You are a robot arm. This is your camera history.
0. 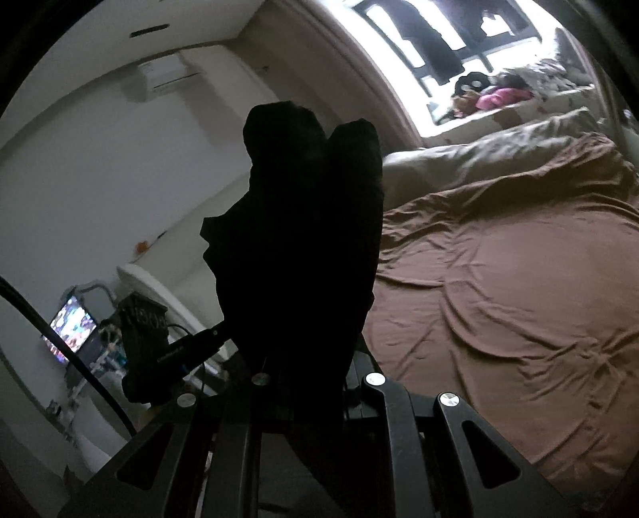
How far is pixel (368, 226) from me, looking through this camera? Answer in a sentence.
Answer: In camera coordinates, pixel (368, 226) has a depth of 3.2 inches.
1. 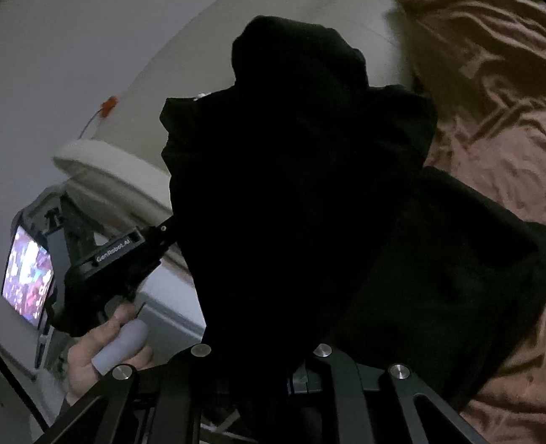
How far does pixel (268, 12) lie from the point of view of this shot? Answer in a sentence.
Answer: The depth of pixel (268, 12) is 21.4 inches.
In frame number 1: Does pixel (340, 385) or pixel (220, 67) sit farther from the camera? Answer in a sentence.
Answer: In terms of distance to the camera, between pixel (340, 385) and pixel (220, 67) the larger belongs to pixel (220, 67).
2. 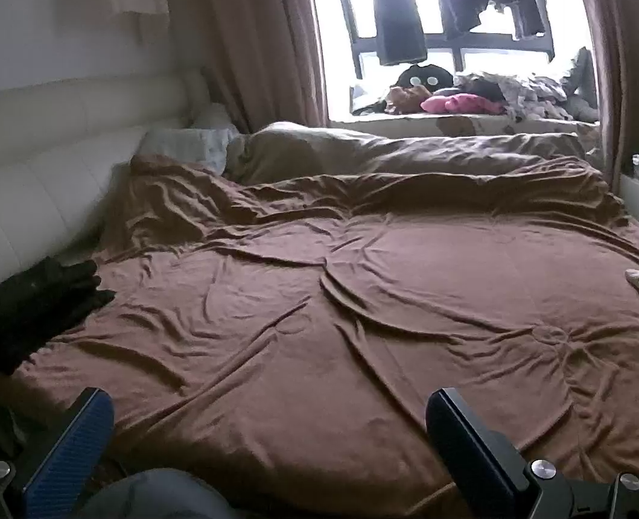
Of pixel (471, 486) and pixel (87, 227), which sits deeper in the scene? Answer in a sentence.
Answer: From the camera's viewpoint, the farther of pixel (471, 486) and pixel (87, 227) is pixel (87, 227).
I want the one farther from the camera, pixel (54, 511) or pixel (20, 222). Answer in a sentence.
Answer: As for pixel (54, 511) and pixel (20, 222), the farther away is pixel (20, 222).
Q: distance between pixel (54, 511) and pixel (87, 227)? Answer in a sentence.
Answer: The real-world distance between pixel (54, 511) and pixel (87, 227) is approximately 50.5 inches.
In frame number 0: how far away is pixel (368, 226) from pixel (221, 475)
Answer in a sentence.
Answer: From pixel (221, 475) to pixel (368, 226) it is 3.4 inches.
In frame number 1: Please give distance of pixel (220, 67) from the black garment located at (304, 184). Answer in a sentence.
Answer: The estimated distance from the black garment located at (304, 184) to pixel (220, 67) is 24.1 inches.
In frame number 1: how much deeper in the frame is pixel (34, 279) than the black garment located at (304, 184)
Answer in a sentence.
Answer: Measured from the camera, pixel (34, 279) sits behind the black garment located at (304, 184) by 19.1 inches.
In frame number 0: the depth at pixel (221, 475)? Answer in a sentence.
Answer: In camera coordinates, pixel (221, 475) has a depth of 1.7 inches.
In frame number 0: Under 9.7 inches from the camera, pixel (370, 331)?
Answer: no
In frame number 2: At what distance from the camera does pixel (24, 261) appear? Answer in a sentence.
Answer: From where the picture was taken, pixel (24, 261) is about 34.3 inches away.
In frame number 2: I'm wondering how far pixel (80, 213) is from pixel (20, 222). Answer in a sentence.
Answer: Taking depth into account, pixel (20, 222) and pixel (80, 213) are 9.4 inches apart.
